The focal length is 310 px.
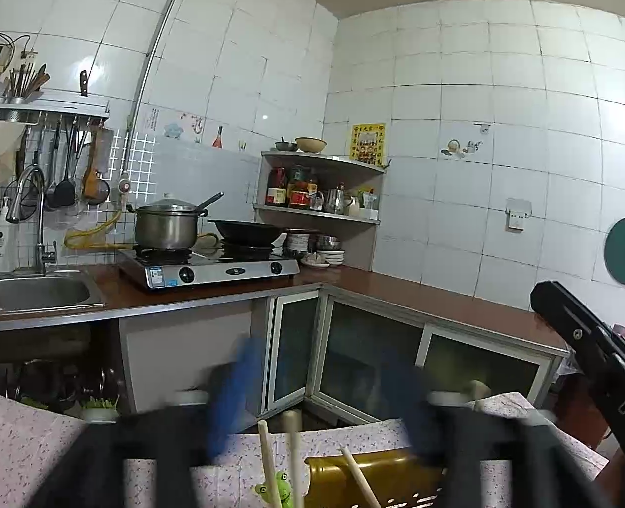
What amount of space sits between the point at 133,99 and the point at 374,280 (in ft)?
4.94

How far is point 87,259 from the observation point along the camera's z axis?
3.401 feet

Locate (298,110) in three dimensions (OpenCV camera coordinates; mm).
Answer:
(-93, -960, 1894)

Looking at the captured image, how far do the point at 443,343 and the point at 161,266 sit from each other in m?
1.03

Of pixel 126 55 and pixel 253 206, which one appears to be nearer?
pixel 126 55

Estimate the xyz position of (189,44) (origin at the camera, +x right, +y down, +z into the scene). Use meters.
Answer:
(-0.622, -1.063, 1.195)

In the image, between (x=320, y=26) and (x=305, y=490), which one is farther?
(x=320, y=26)

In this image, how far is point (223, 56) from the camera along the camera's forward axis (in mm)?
1371

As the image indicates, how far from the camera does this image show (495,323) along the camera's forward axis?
1024 mm

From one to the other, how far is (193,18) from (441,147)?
1.55 metres

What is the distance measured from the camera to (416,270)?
67.07 inches

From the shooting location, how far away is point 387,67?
1.76 m

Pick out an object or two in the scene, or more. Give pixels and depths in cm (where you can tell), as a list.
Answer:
- green frog-topped utensil [284,500]: 14.2 cm
- pink speckled tablecloth [8,465]

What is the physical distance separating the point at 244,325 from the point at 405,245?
1.05m

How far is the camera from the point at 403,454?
17.3cm

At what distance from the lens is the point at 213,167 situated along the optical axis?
150.7 centimetres

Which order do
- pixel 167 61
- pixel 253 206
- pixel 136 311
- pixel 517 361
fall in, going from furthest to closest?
pixel 253 206
pixel 167 61
pixel 517 361
pixel 136 311

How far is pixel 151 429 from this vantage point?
0.07 meters
